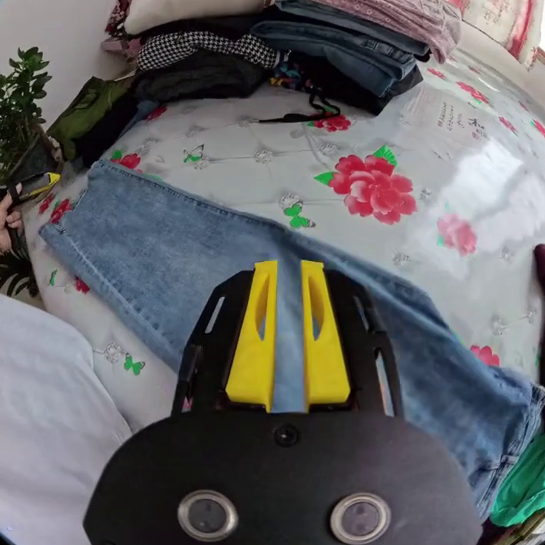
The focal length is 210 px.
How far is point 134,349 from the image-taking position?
36.8 centimetres

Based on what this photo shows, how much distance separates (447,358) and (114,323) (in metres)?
0.62

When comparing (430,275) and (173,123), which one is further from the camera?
(173,123)

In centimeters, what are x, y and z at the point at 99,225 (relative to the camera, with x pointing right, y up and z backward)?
(-45.8, 12.2, -45.5)

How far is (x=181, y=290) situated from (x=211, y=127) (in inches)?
19.17

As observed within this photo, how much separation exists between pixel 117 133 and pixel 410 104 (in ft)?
3.42

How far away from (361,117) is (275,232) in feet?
1.52

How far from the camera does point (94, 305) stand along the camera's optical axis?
16.10 inches

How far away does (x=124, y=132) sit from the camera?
23.62 inches

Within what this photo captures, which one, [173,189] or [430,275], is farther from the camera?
[173,189]

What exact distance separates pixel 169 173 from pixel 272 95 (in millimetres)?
418

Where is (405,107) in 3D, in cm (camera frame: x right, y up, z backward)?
(43.2, 53.8, -49.6)

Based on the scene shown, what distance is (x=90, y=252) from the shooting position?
0.43 m

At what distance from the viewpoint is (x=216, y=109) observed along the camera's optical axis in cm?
56.4

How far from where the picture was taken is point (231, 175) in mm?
465

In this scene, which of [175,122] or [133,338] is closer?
[133,338]

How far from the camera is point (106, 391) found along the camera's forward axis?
1.118 feet

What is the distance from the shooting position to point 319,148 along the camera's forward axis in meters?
0.46

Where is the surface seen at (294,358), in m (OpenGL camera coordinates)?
(0.033, -0.131, -0.312)

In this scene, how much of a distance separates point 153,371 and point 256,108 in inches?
28.80

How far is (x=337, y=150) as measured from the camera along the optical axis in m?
0.46
